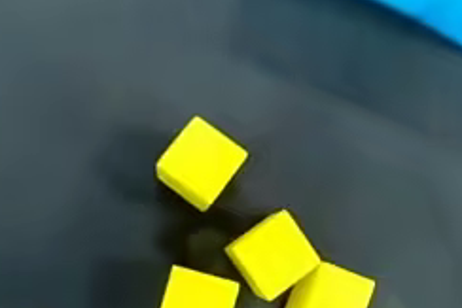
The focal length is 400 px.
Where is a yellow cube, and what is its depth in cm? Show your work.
Position in the image: (203, 159)
Opposite edges: (178, 191), (222, 132)
Span in pixels = √((222 - 178)² + (191 - 132)²) = 74 px
Actual span ≈ 3.3 cm
Distance = focal length × actual span / span in pixels = 400 × 3.3 / 74 = 17.8 cm
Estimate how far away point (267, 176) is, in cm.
20.9
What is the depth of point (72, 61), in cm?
21.3
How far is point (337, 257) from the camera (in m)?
0.203
